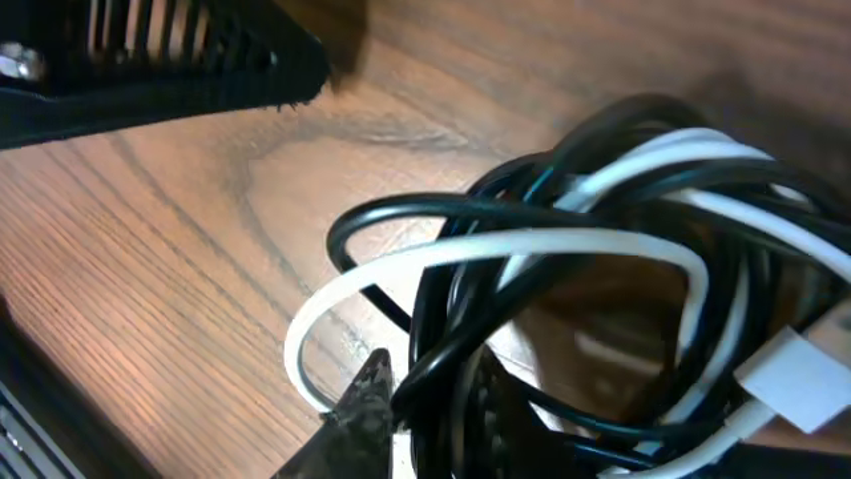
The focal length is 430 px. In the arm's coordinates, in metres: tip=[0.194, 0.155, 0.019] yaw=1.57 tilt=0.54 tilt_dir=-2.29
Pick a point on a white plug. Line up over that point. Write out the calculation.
White plug: pixel (798, 373)
Going straight down, the gripper lands at: (467, 350)
Error right in the picture ≈ 0.069 m
Error up in the picture ≈ 0.012 m (measured parallel to the ground, though from here the point appears below the landing spot)
Picture right, in the arm's axes = (cos(yaw), sin(yaw)) = (cos(1.57), sin(1.57)) = (0.001, 1.000)
Picture up, in the arm's axes = (-sin(yaw), cos(yaw)) = (-1.000, 0.001)
Move = error right × picture right + error up × picture up = 0.069 × (0.001, 1.000) + 0.012 × (-1.000, 0.001) = (-0.012, 0.069) m
New position = tip + move = (0.194, 0.155) + (-0.012, 0.069) = (0.182, 0.224) m
Length of the move = √((-0.012)² + 0.069²) = 0.070 m
Lined up before moving (within 0.02 m)? 0.070 ≥ 0.02, so no
